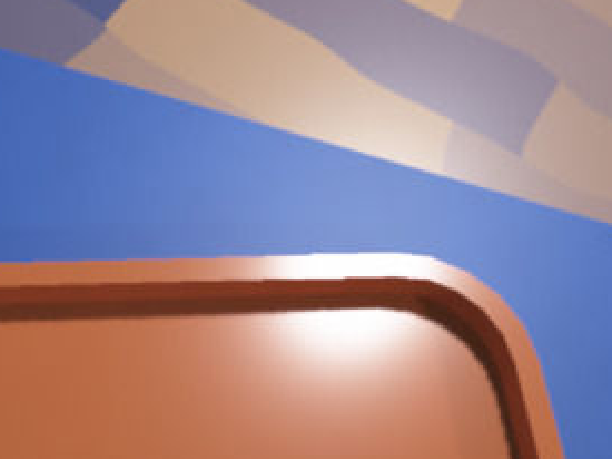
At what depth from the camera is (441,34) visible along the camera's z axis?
333 millimetres

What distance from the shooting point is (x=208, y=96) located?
0.300m

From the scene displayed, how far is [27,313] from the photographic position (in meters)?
0.245

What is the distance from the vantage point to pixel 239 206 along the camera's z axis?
0.280 metres

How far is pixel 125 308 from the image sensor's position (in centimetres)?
25.1

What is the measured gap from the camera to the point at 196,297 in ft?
0.843
